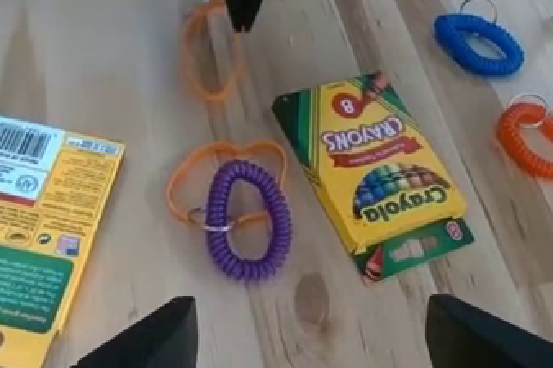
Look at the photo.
axial distance tip to the purple coil @ x=249, y=270 = 12.7cm
the blue coil @ x=455, y=26 vert. offset from the gripper's centerline, wrist cam = Up by 5.3cm
finger alignment to the orange coil @ x=526, y=115 = Right by 14.4cm / up by 0.2cm
the yellow-and-green crayon box @ x=377, y=172 L-R distance from jaws = Right by 4.4cm
